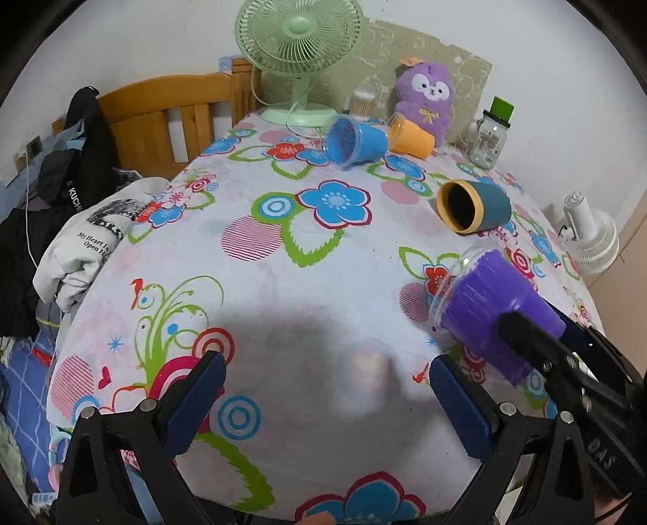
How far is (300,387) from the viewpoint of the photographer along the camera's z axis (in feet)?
0.47

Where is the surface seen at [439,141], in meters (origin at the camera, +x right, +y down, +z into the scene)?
(0.263, -0.325, 0.466)

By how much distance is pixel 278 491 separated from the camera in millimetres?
101

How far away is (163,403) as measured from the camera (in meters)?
0.07

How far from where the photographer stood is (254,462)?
0.363ft

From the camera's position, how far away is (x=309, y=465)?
4.51 inches

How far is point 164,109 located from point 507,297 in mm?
838

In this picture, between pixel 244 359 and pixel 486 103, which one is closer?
pixel 244 359

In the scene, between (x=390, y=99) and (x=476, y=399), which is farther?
(x=390, y=99)

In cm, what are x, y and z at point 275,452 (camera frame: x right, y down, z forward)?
(-2.9, 9.9, 11.6)

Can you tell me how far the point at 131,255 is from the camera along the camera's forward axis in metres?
0.18

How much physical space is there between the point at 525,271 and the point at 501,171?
0.44 metres

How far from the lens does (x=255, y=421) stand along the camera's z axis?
12.7 centimetres

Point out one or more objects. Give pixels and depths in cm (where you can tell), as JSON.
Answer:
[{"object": "blue cup", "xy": [356, 139], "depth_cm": 27.9}, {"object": "green fan", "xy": [299, 53]}, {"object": "orange cup", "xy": [411, 137], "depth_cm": 35.2}, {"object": "tablecloth", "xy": [263, 283], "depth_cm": 18.9}]

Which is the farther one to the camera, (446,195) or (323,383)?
(446,195)

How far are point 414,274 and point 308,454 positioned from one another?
17.0 cm

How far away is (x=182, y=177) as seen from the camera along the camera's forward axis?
270 mm

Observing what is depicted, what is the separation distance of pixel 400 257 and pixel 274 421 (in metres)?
0.17
